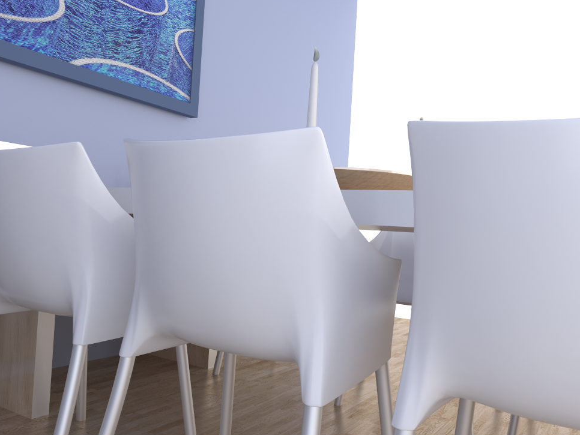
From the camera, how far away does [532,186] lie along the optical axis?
1.96 ft

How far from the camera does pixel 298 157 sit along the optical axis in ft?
2.66

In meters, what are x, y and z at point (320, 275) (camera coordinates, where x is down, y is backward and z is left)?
(0.09, -0.84, -0.05)

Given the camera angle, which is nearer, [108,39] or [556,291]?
[556,291]

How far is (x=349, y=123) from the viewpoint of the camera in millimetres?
4455

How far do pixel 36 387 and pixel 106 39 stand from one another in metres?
1.45

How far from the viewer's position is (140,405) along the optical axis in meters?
1.83

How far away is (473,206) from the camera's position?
651mm

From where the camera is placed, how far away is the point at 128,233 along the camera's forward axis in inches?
48.1

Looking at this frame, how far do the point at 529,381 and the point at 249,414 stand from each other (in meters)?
1.32

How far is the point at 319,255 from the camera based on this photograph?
83cm

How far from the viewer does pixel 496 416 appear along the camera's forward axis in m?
1.93

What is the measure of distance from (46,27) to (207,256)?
1643mm

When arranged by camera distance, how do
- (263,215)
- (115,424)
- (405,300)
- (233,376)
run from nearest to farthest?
(263,215) < (115,424) < (233,376) < (405,300)

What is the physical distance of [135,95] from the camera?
8.02ft

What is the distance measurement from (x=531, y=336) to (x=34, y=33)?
6.75 feet

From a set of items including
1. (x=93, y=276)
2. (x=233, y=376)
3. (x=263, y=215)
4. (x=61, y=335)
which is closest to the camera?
(x=263, y=215)

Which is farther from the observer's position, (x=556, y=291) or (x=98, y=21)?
(x=98, y=21)

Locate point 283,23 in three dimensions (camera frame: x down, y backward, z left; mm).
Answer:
(-1295, -3569, 42)

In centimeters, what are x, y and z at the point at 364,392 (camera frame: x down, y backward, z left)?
(70, -213, -30)

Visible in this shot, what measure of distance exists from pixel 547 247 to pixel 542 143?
0.38 feet

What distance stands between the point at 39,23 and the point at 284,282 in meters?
1.75

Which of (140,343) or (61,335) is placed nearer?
(140,343)
